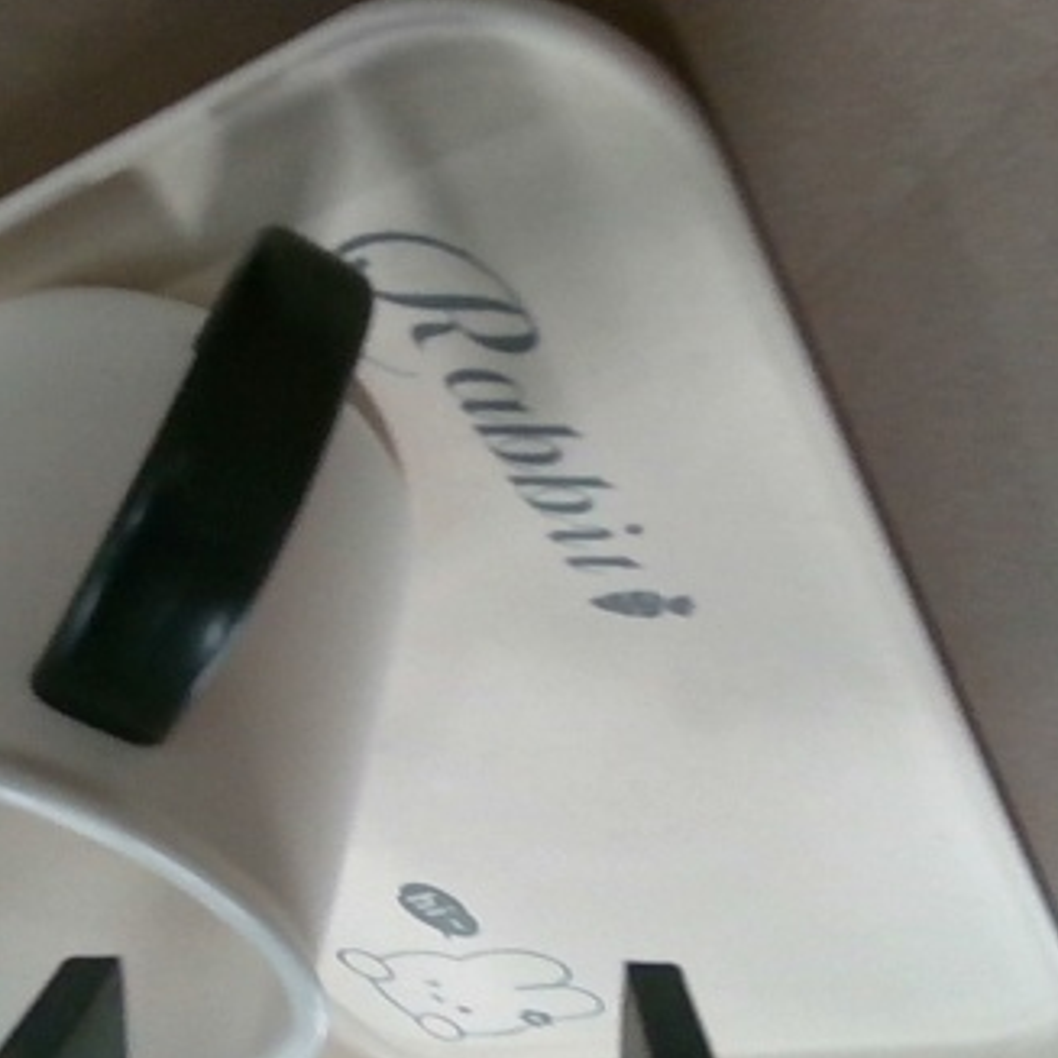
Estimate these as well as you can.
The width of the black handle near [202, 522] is 1.6 centimetres.
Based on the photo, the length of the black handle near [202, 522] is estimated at 5.7 centimetres.
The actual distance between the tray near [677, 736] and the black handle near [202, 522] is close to 14.4 centimetres.
